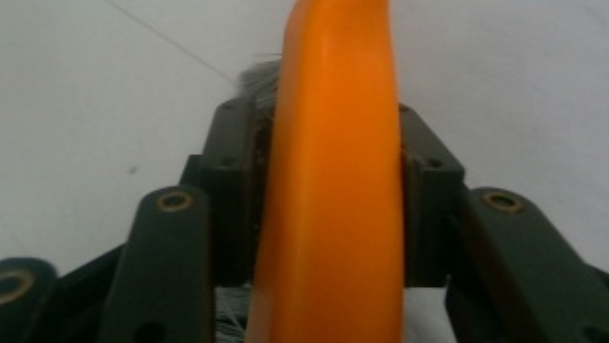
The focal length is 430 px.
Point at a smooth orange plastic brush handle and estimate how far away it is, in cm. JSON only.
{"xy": [328, 282], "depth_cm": 6.9}
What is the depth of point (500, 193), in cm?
7.3
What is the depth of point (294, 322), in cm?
6.7
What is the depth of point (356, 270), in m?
0.071
